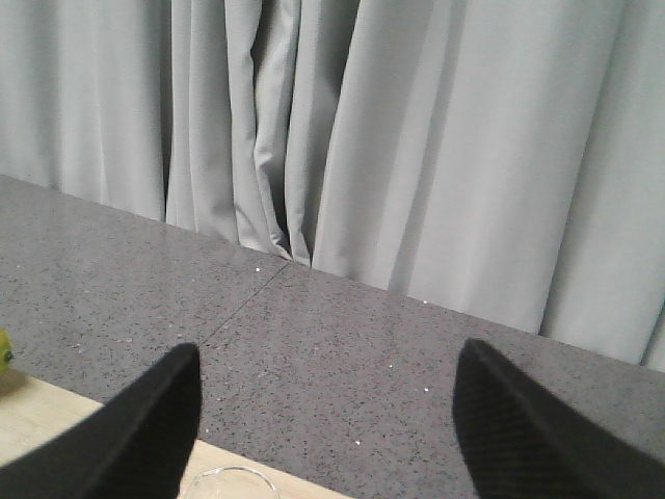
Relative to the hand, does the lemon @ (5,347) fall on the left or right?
left
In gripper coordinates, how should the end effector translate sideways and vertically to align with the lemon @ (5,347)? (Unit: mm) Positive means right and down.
(-233, 130)
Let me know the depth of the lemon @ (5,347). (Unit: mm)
366
